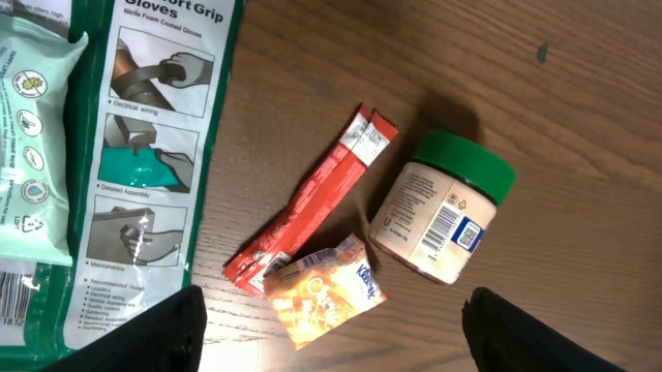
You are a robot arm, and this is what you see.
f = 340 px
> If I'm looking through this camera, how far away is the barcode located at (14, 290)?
7.5 inches
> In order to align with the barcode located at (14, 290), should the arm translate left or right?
left
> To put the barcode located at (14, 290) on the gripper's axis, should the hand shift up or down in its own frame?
down
